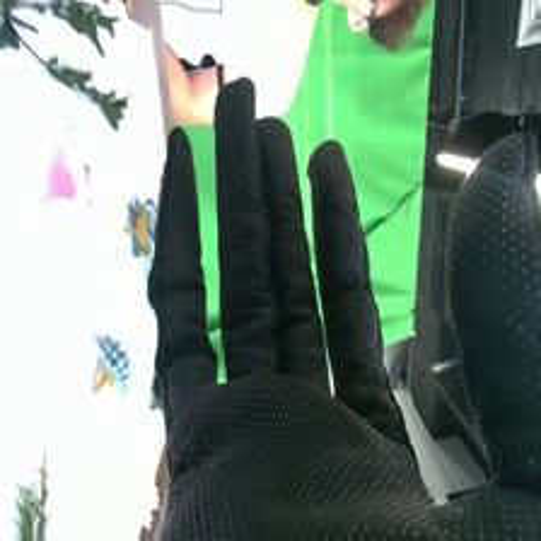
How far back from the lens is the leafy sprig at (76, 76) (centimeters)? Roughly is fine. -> About 22 cm from the camera.
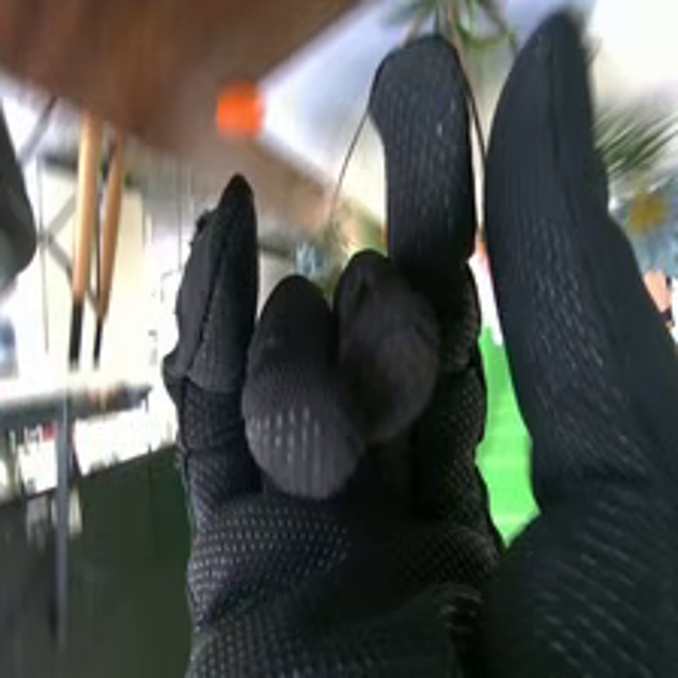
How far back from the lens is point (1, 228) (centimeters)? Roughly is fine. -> About 71 cm from the camera.
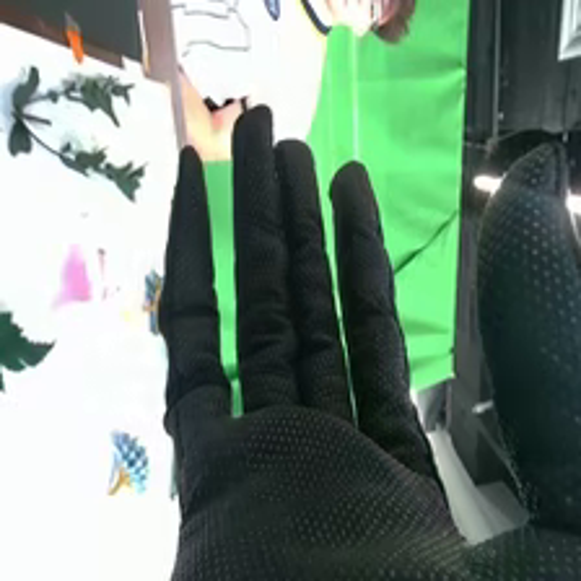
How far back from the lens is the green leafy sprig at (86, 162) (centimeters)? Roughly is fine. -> About 21 cm from the camera.
